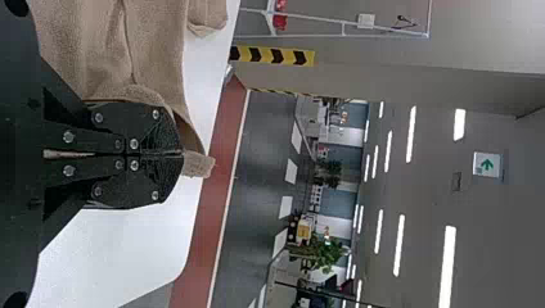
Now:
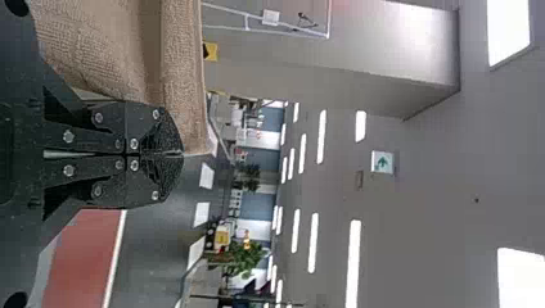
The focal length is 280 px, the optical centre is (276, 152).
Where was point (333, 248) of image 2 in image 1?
[422, 253]
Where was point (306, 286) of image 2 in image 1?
[390, 289]
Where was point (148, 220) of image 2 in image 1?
[244, 208]
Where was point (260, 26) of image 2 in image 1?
[355, 31]
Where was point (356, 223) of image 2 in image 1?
[451, 230]
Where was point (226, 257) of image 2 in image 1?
[307, 250]
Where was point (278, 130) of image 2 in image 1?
[361, 126]
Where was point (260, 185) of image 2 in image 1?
[340, 182]
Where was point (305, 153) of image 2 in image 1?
[391, 151]
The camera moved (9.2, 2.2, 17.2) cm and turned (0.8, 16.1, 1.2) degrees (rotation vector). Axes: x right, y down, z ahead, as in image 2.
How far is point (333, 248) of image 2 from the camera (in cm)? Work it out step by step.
Same point in image 1: (422, 253)
Lens distortion: small
With the camera's turn undone = (422, 253) rotated by (-0.8, -16.1, -1.2) degrees = (335, 245)
Parallax in y = 245 - 248 = -3 px, too small to triangulate
Depth by eye ≈ 479.1 cm
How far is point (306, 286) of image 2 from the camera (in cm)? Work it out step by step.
Same point in image 1: (390, 289)
Lens distortion: small
With the camera's turn undone = (390, 289) rotated by (-0.8, -16.1, -1.2) degrees = (309, 283)
Parallax in x = 309 - 306 = 3 px, too small to triangulate
Depth by eye ≈ 626.9 cm
